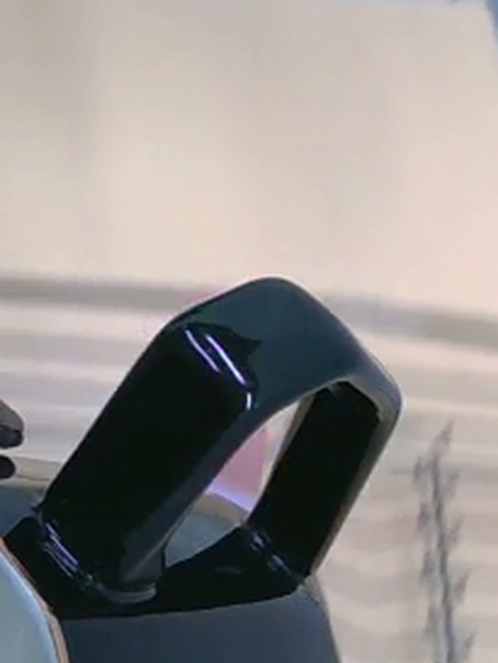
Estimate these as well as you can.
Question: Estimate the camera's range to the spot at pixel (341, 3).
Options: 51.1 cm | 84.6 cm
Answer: 84.6 cm

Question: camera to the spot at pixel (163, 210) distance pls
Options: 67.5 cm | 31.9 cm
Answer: 67.5 cm

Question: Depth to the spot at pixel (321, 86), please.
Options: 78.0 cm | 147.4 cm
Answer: 78.0 cm

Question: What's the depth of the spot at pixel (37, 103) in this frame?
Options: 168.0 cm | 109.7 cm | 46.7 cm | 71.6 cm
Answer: 71.6 cm

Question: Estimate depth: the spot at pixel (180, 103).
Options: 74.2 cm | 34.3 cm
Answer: 74.2 cm

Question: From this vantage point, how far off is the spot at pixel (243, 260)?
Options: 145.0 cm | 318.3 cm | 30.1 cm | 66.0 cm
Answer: 66.0 cm

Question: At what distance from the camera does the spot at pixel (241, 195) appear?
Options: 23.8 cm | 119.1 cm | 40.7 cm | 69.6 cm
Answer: 69.6 cm

